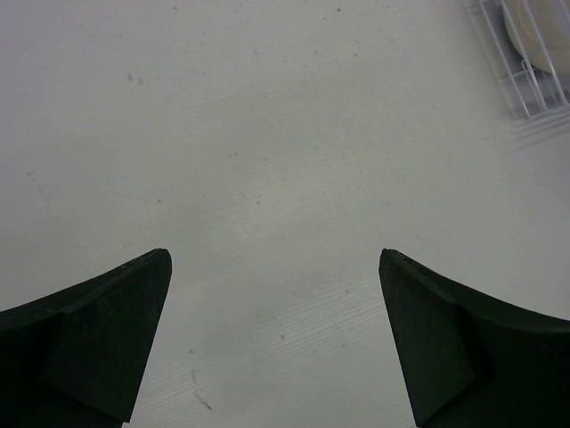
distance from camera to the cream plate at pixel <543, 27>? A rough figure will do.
41 centimeters
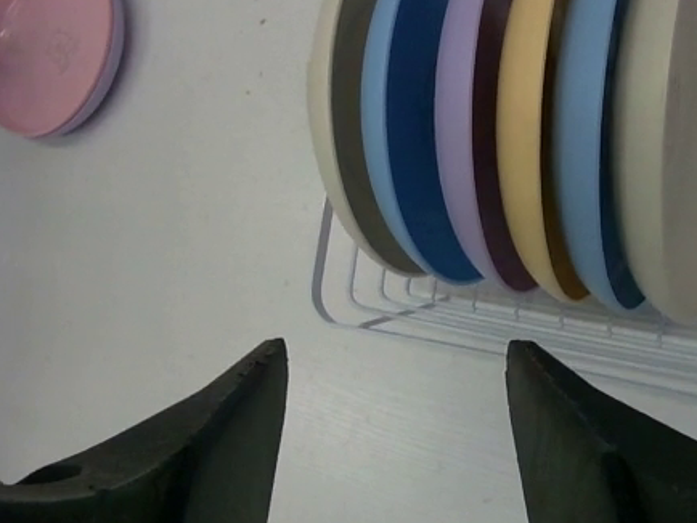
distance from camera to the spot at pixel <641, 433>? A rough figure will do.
8 centimeters
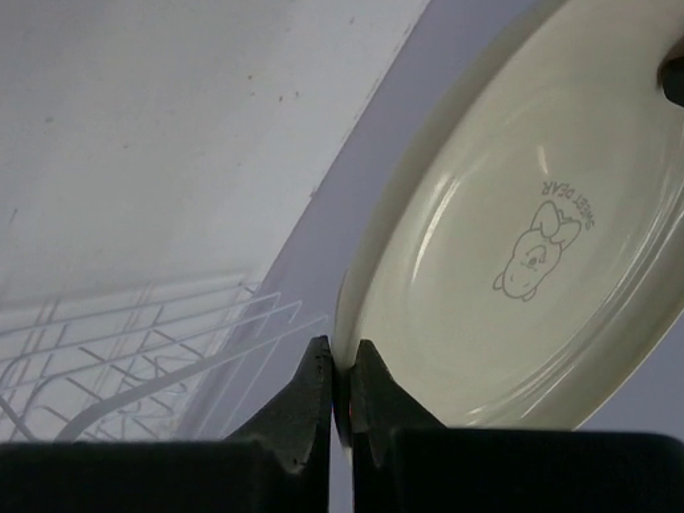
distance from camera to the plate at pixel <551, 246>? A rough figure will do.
19 centimeters
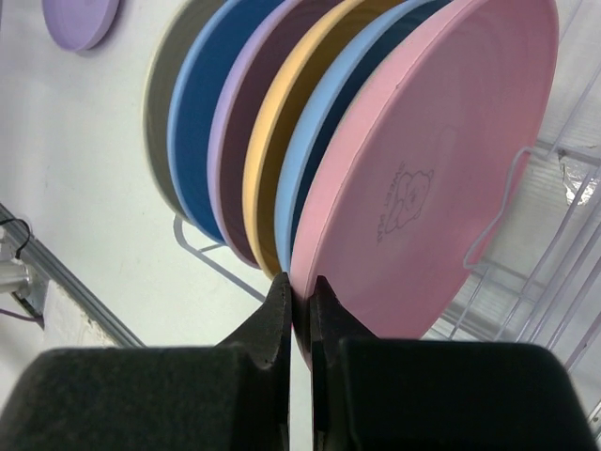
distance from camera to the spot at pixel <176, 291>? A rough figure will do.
51 centimeters
